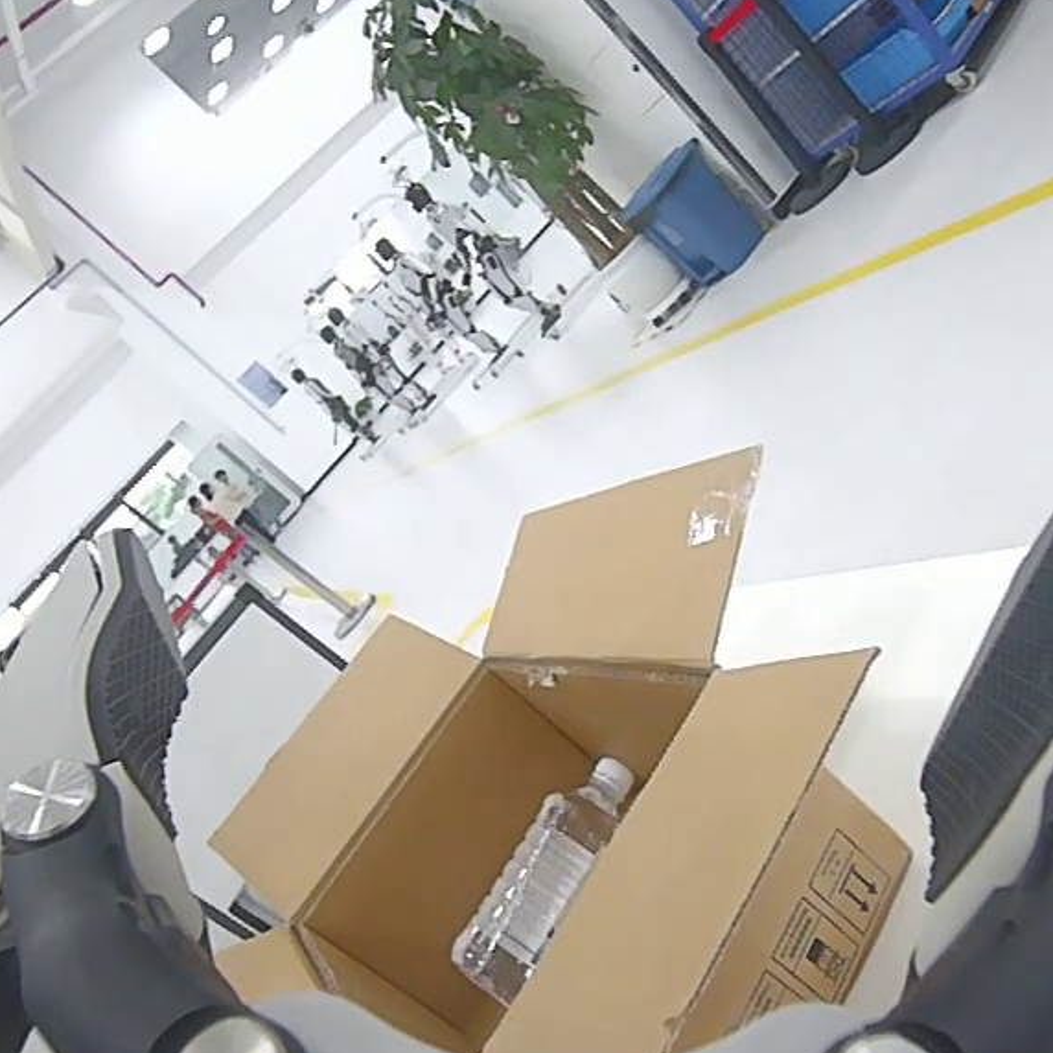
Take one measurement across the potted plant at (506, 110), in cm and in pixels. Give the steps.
Physical size ≈ 48.8 cm
Edge pixels: (469, 163), (542, 61)
Apparent size = √((542 − 469)² + (163 − 61)²) = 125 px
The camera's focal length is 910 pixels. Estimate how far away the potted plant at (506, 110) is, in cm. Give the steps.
Depth = focal length × physical size ÷ apparent size = 910 × 48.8 ÷ 125 = 355.3 cm
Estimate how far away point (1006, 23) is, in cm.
354.7
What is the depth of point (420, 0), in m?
3.419
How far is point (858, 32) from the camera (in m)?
3.348
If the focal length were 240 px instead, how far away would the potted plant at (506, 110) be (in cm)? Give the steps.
Depth = focal length × physical size ÷ apparent size = 240 × 48.8 ÷ 125 = 93.7 cm
